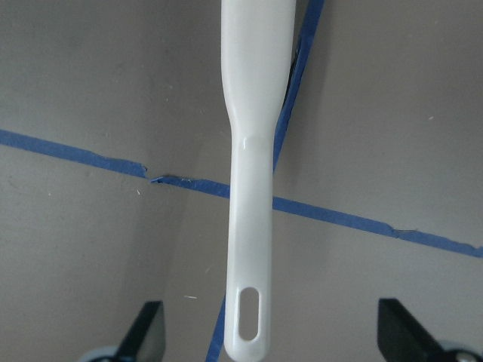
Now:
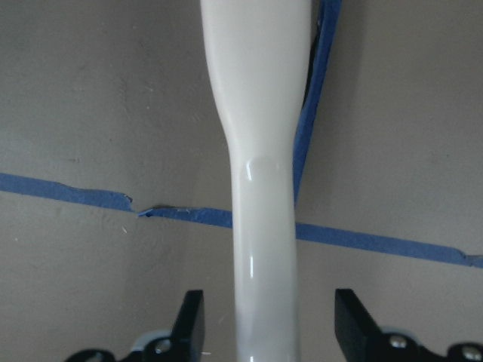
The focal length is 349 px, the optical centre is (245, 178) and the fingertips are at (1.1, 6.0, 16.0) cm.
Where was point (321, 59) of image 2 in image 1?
[297, 77]
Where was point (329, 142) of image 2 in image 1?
[299, 137]
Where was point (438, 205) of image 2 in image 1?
[375, 189]
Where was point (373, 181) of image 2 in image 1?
[329, 168]
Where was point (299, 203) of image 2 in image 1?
[274, 180]
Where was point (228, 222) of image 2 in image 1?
[219, 191]
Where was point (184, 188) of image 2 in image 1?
[188, 163]
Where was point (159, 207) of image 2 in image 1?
[168, 176]
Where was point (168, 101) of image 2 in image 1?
[183, 96]
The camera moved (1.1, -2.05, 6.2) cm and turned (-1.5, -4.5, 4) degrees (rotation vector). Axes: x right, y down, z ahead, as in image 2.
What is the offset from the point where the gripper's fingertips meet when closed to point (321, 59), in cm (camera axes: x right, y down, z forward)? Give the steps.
Same point in image 1: (297, 77)
Lens distortion: small
Without the rotation = (297, 77) rotated by (1.5, 4.5, -4) degrees = (318, 61)
Parallax in x = 318 - 321 = -3 px, too small to triangulate
Depth by eye ~ 17.3 cm
Right of the camera = (x - centre x) * depth / focal length = (321 - 245) * 17.3 / 349 = 3.8 cm
Down from the camera = (y - centre y) * depth / focal length = (59 - 178) * 17.3 / 349 = -5.9 cm
Offset = (right, down, depth) - fingertips = (3.8, -5.9, 17.3) - (1.1, 6.0, 16.0) = (2.7, -11.9, 1.3) cm
Is that point where the fingertips would close? no
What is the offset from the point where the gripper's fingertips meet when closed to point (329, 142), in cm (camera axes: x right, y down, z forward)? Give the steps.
Same point in image 1: (299, 137)
Lens distortion: small
Without the rotation = (299, 137) rotated by (1.5, 4.5, -4) degrees = (324, 122)
Parallax in y = 122 - 142 = -20 px
Pixels from centre = 122 - 178 = -56 px
Depth = (focal length * move down - pixels from centre * move ahead) / parallax = (349 * (-2.05) - (-56) * 6.2) / (-20) = (-715.45 - (-347.2)) / (-20) = -368.25 / (-20) = 18.4 cm
Right of the camera = (x - centre x) * depth / focal length = (329 - 245) * 18.4 / 349 = 4.4 cm
Down from the camera = (y - centre y) * depth / focal length = (142 - 178) * 18.4 / 349 = -1.9 cm
Offset = (right, down, depth) - fingertips = (4.4, -1.9, 18.4) - (1.1, 6.0, 16.0) = (3.3, -7.9, 2.4) cm
Is that point where the fingertips would close? no
